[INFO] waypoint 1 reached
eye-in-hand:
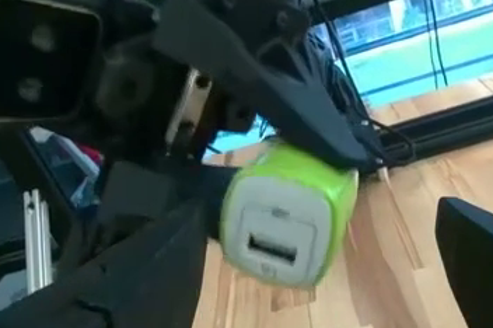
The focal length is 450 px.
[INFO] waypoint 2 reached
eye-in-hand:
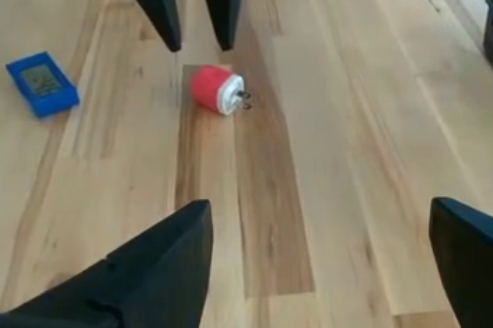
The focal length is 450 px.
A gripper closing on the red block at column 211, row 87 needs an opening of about 4.8 centimetres.
